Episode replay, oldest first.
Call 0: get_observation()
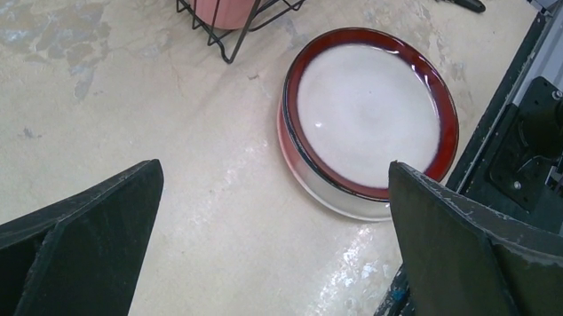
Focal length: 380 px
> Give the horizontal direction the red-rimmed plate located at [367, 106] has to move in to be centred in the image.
left
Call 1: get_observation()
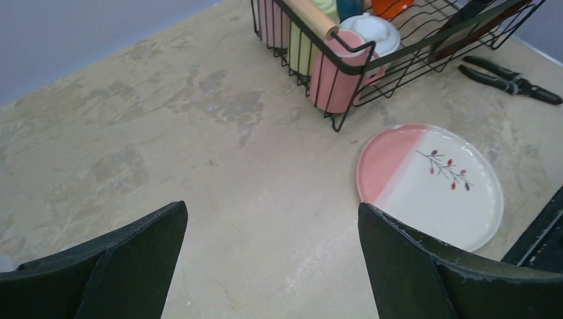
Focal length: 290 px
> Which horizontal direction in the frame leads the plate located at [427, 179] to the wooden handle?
left
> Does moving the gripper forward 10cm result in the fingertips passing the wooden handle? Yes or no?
no
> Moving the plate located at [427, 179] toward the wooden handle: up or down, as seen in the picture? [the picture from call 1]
up
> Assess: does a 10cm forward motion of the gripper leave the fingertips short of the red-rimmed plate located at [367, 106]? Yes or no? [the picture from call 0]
yes
